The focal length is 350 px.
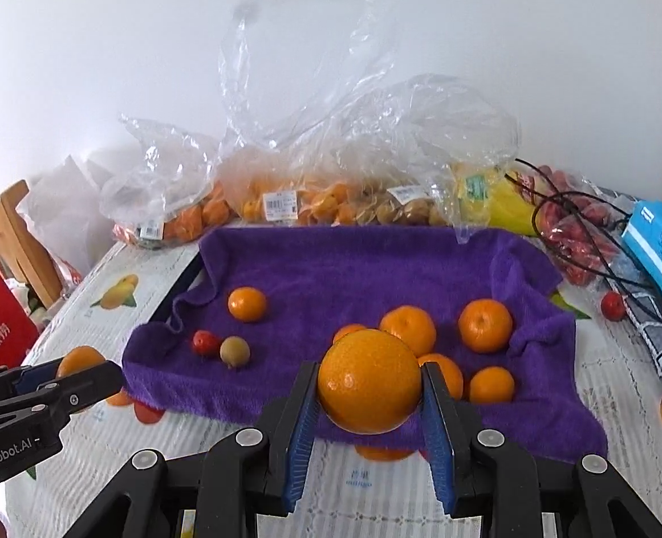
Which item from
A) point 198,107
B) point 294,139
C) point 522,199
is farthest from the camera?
point 198,107

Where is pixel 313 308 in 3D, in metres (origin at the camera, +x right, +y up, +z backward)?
(-0.016, -0.036, -0.321)

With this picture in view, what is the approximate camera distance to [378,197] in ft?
1.341

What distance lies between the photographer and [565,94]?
0.362m

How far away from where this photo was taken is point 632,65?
29.3 cm

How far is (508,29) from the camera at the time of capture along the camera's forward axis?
335 millimetres

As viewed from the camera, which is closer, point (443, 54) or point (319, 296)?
point (319, 296)

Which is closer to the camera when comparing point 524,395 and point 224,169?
point 524,395

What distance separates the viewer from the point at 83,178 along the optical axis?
518 millimetres

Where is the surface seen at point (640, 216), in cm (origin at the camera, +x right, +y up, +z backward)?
(31.9, 6.0, -25.8)

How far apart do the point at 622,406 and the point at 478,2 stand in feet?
1.554

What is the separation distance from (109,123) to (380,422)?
71.1 cm

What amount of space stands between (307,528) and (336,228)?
0.281 metres

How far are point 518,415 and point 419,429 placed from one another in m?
0.062

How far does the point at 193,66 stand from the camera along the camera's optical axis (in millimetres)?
456

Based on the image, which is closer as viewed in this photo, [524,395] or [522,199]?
[524,395]

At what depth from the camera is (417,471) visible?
0.194 metres

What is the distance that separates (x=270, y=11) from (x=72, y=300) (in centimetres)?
44.3

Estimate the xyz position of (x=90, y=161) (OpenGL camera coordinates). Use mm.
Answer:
(-522, 232, -599)

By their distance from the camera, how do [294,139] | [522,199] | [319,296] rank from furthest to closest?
[522,199]
[319,296]
[294,139]

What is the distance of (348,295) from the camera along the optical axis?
1.076ft

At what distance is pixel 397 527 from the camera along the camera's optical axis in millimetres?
166

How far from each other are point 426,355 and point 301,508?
0.431ft
